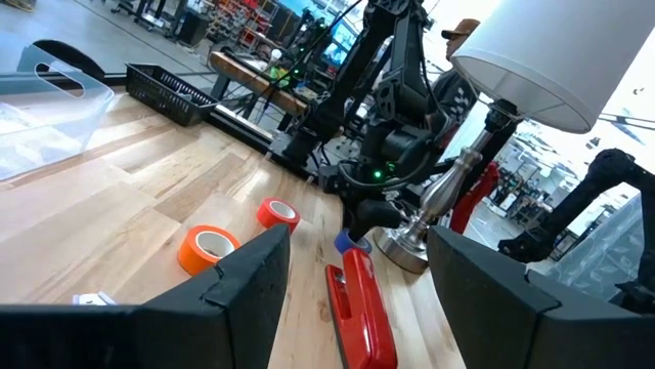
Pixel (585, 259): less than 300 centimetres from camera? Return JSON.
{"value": true}

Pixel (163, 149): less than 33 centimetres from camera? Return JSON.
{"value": false}

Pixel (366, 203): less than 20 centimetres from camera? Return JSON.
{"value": false}

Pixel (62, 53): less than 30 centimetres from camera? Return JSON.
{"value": false}

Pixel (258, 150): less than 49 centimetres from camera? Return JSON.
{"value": false}

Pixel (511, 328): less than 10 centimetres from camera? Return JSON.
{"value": true}

